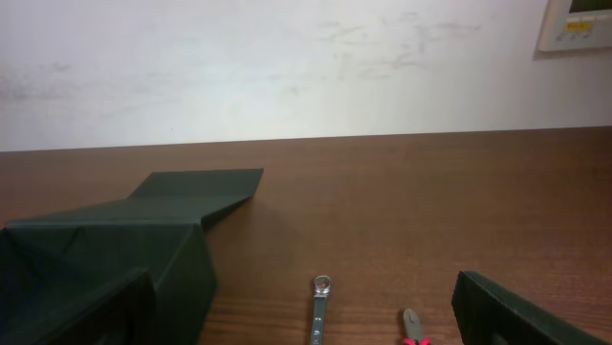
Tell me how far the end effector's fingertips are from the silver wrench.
251 millimetres.
